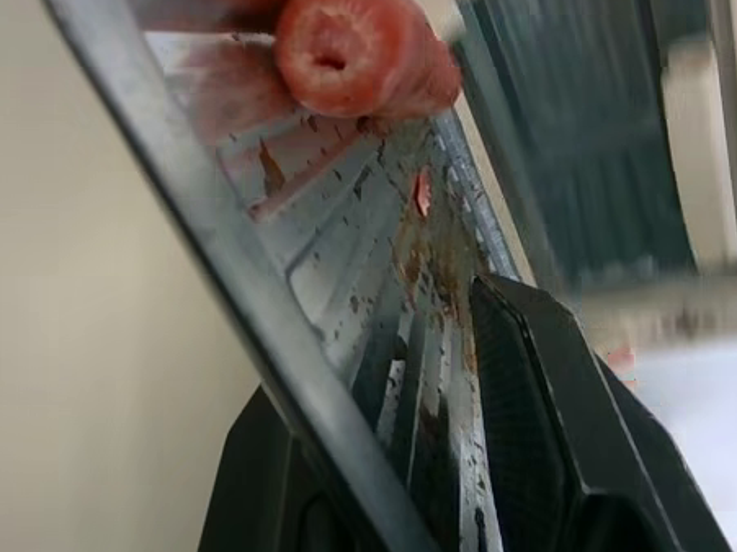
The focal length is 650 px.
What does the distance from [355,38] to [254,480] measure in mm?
50

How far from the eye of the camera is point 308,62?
0.073 m

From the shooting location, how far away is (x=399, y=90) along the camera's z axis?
0.078 m

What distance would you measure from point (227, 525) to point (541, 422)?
1.27 inches

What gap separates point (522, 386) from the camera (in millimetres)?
70

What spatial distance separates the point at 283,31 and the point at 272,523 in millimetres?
54

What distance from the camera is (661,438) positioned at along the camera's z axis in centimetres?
6.4

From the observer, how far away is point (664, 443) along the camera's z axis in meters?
0.063

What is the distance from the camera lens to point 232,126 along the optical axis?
6.6 centimetres

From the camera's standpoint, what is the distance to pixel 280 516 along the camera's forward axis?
0.063 m

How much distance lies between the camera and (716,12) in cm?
33.0

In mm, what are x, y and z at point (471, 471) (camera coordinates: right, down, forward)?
(14, 27, 90)

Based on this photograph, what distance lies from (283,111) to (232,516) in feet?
0.151

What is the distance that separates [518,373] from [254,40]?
0.050 meters

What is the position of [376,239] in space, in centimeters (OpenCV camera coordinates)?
(0.1, -0.5, 9.4)

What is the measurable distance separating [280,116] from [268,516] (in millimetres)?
44

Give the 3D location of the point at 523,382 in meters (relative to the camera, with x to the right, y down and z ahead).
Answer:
(0.017, 0.012, 0.070)

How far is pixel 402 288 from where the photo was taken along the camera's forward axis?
0.097m
